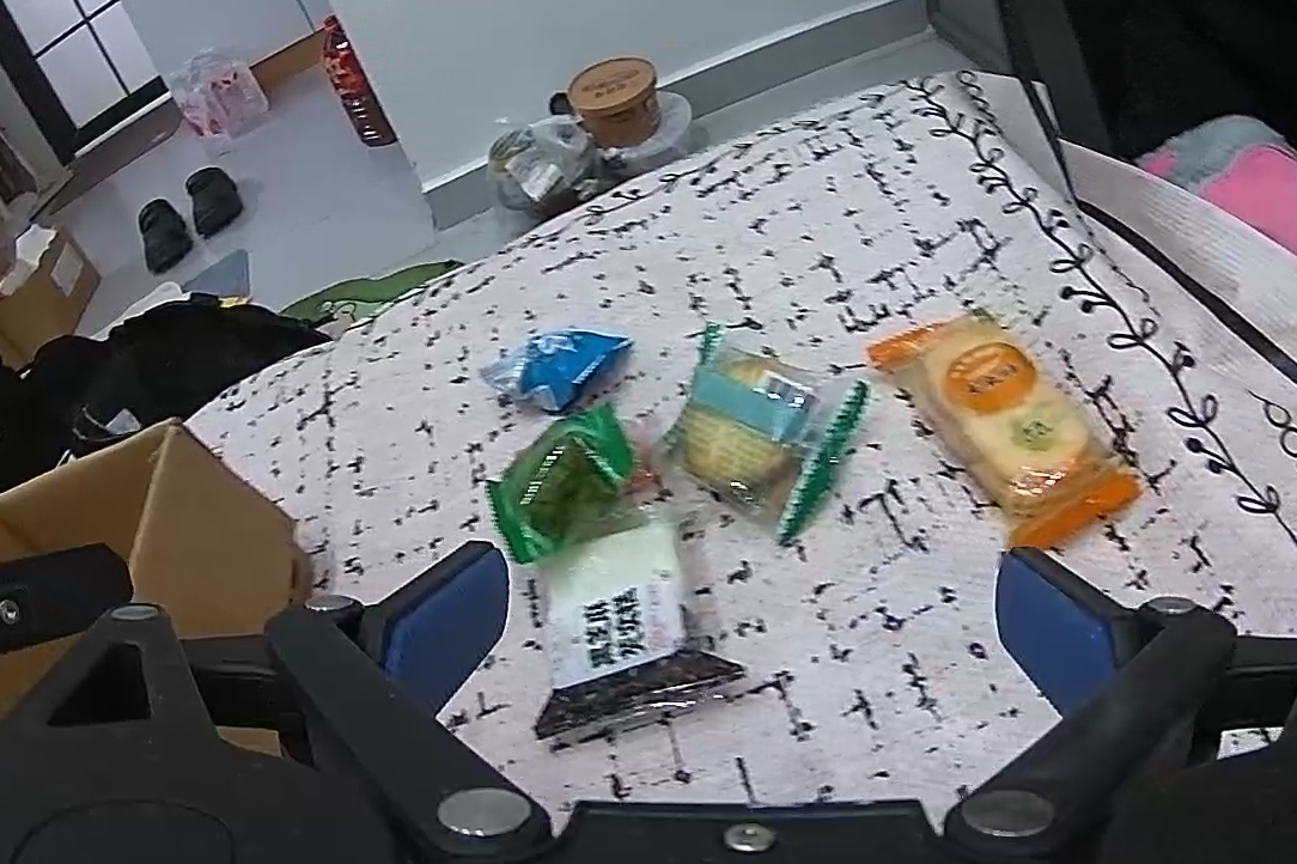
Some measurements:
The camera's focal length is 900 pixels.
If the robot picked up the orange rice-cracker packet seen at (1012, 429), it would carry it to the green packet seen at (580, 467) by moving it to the left in the frame.
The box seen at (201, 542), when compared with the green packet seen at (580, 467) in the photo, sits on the left.
